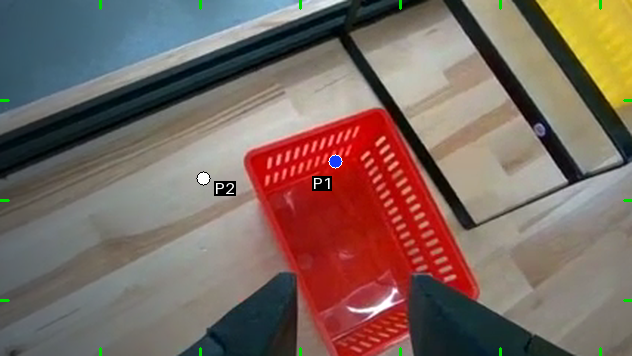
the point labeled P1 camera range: 38.6 centimeters
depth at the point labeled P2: 36.5 centimeters
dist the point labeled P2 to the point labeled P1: 10.5 centimeters
